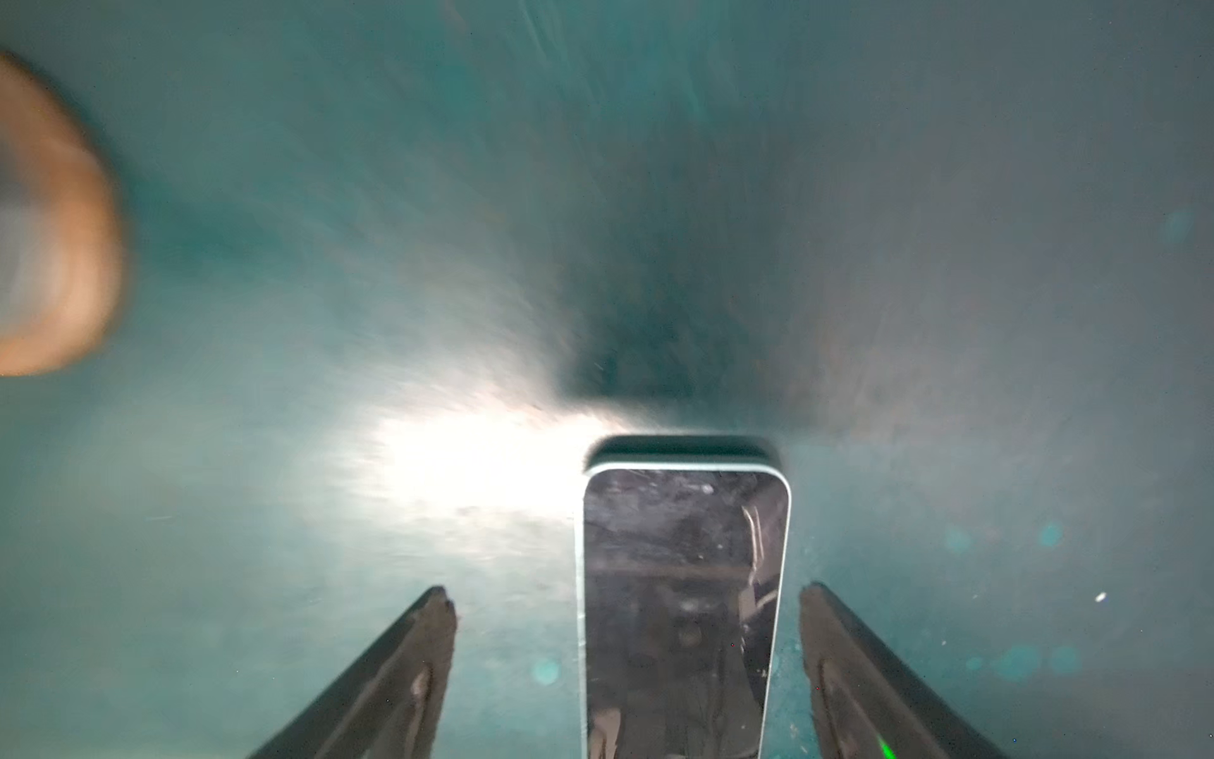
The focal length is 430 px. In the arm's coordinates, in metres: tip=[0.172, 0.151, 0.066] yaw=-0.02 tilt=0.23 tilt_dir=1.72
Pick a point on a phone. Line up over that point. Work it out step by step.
Phone: at (683, 592)
Spot straight below the gripper: (626, 490)
Gap right in the picture: about 0.020 m
Gap up in the picture: about -0.038 m
Picture right, in the arm's axes = (cos(yaw), sin(yaw)) = (cos(-0.02), sin(-0.02)) = (1.000, -0.020)
Picture up, in the arm's axes = (-sin(yaw), cos(yaw)) = (0.020, 1.000)
Move = gap right * picture right + gap up * picture up = 0.020 * (1.000, -0.020) + (-0.038) * (0.020, 1.000) = (0.019, -0.038) m
New position = tip + move = (0.172, 0.151) + (0.019, -0.038) = (0.191, 0.113) m
Distance to move = sqrt(0.019^2 + (-0.038)^2) = 0.042 m
Lined up before the move (within 0.02 m)? 0.042 >= 0.02, so no
